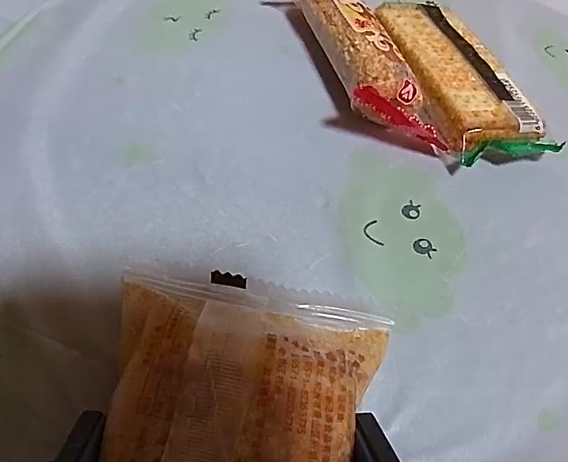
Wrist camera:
camera-to-pale tablecloth at (151,126) distance ... 18 centimeters
the spot at (385,380) range from camera ... 13 centimeters
the spot at (408,30) camera range ... 21 centimeters
the spot at (41,92) depth (from camera) ... 19 centimeters
camera-nearest of the spot at (271,455) and the spot at (185,252) ... The spot at (271,455)
the spot at (226,202) camera range ... 16 centimeters
the spot at (359,267) depth from viewpoint ... 15 centimeters
